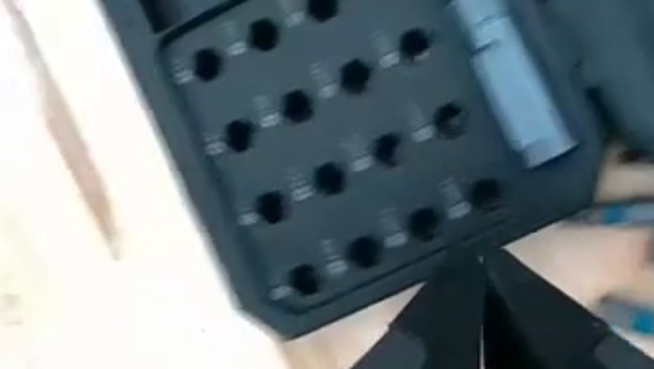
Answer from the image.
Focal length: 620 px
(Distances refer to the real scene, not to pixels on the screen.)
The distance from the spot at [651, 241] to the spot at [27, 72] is 16.9 centimetres.
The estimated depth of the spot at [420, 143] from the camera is 13.3 centimetres.
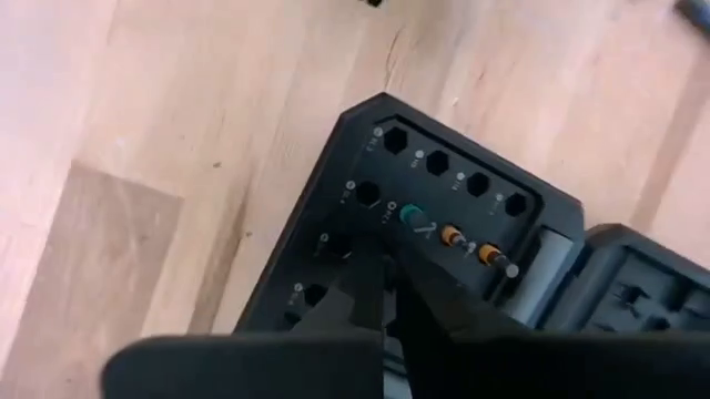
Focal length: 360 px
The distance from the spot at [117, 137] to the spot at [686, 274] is 21.9 centimetres.
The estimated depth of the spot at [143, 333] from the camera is 13.7 centimetres.
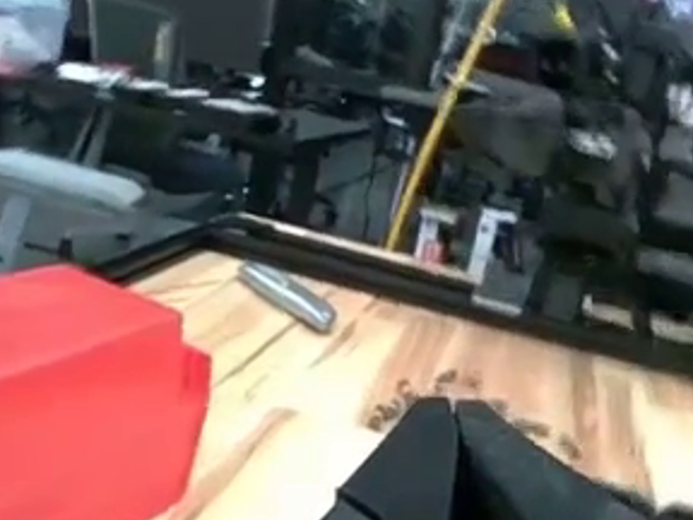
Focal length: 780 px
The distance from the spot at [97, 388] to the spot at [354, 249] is 52.0 centimetres.
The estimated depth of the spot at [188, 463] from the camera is 37.7 centimetres.
